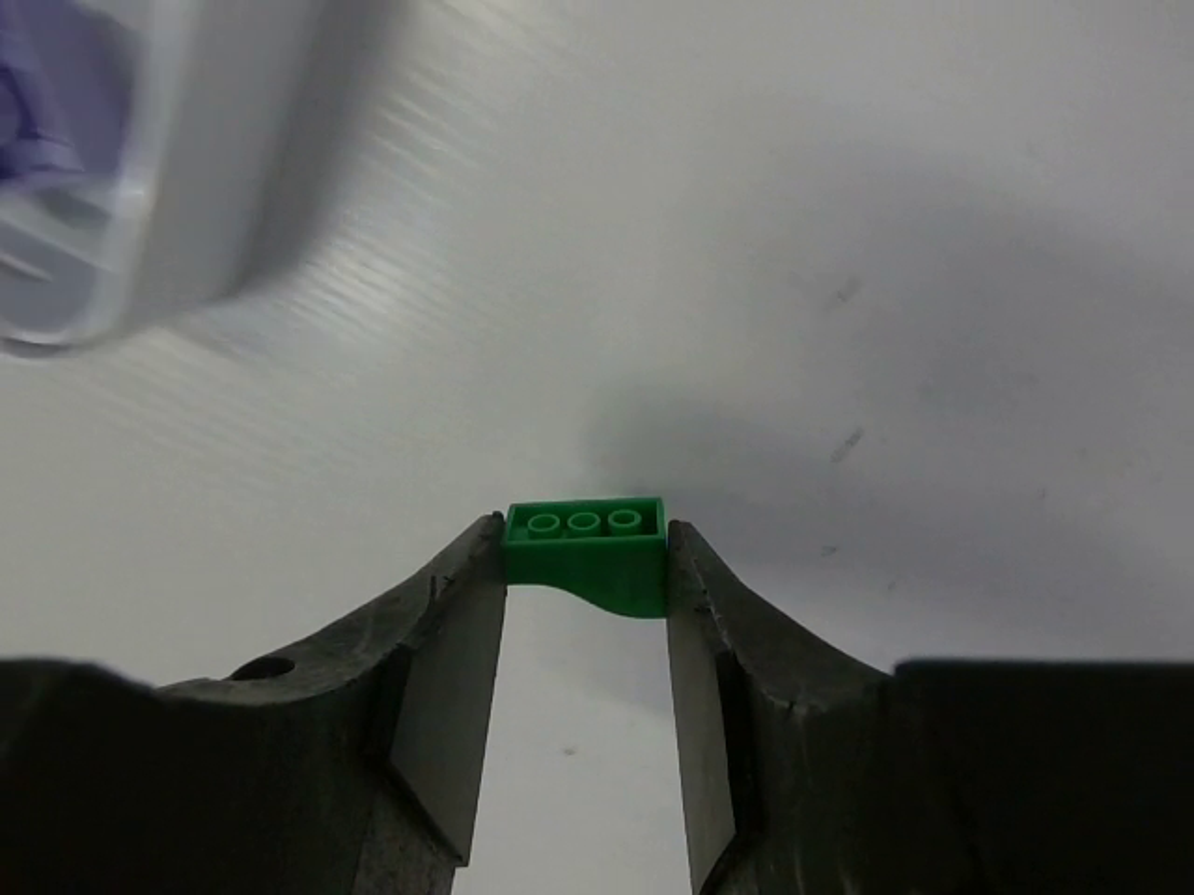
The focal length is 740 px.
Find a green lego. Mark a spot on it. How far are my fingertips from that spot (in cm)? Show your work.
Where the fingertips would meet: at (585, 534), depth ≈ 14.9 cm
Green lego: at (599, 550), depth ≈ 13.7 cm
Ahead = object depth − fingertip depth = 13.7 − 14.9 = -1.2 cm
Right of the fingertips ≈ 0.3 cm
Down from the fingertips ≈ 0.2 cm
Total distance = √(ahead² + right² + down²) = √((-1.2)² + 0.3² + 0.2²) = 1.3 cm
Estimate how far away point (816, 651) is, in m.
0.081
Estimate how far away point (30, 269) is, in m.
0.145
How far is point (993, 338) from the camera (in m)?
0.157
